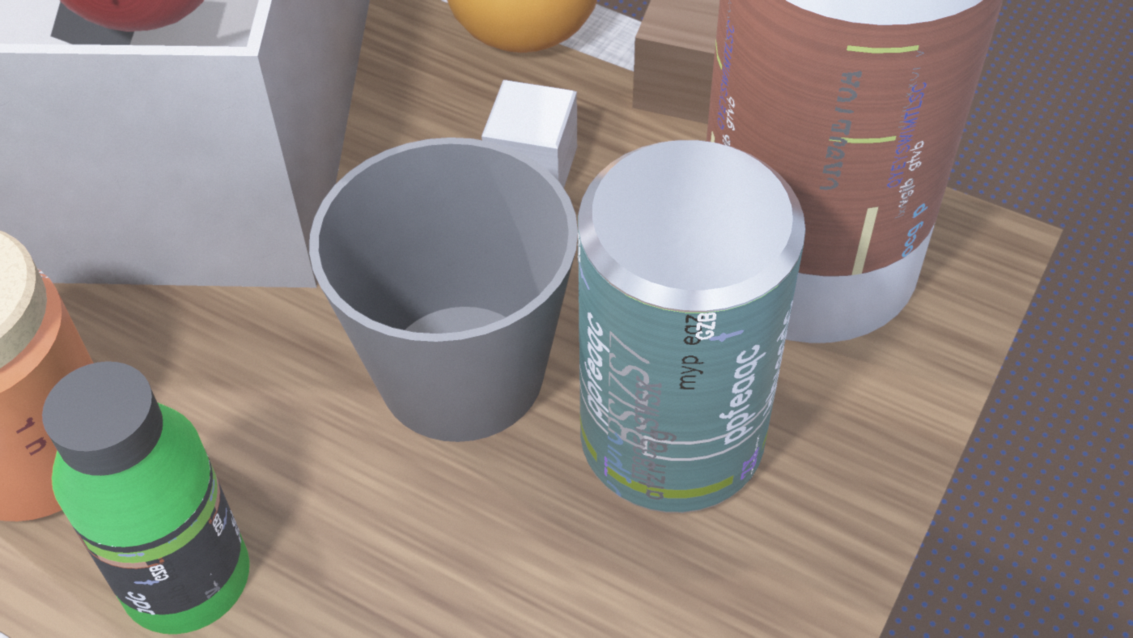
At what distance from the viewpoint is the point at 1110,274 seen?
1656mm

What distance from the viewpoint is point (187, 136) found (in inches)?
18.55

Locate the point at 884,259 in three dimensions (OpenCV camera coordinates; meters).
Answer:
(0.113, -0.021, 0.483)

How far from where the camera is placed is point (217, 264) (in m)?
0.527

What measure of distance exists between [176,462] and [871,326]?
26.1cm

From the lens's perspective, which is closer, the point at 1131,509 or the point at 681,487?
the point at 681,487

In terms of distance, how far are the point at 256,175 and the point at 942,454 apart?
264 millimetres

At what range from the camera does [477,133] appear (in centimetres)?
58.7

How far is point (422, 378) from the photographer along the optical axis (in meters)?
0.446

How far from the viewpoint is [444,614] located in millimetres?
451

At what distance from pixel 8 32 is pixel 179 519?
326mm

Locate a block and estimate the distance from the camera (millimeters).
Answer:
[536, 125], 541 millimeters

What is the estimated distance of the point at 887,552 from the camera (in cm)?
46.3

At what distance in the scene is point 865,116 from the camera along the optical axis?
422mm

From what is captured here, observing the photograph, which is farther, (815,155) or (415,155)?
(415,155)

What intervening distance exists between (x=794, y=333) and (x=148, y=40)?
32.4 cm

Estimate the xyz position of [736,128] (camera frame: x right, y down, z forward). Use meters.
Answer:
(0.057, -0.064, 0.456)

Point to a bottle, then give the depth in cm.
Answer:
(144, 499), 39.0 cm

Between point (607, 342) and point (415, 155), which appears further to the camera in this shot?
point (415, 155)
